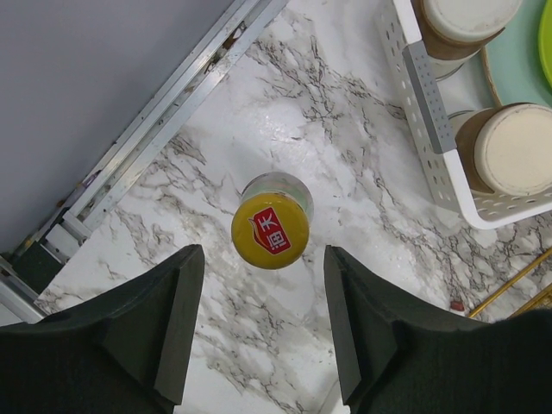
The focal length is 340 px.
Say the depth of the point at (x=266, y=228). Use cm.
13.9 centimetres
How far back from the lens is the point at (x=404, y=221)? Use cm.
33.0 centimetres
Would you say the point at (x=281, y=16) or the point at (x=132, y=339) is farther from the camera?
The point at (x=281, y=16)
